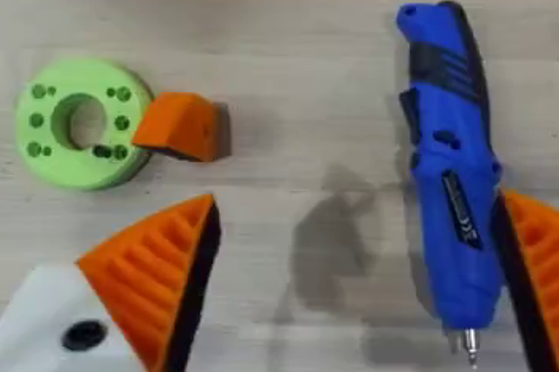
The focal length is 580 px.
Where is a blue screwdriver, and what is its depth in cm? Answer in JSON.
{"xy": [443, 100], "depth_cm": 35.3}
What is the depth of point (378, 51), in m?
0.395
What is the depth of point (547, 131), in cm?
38.6
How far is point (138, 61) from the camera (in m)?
0.402
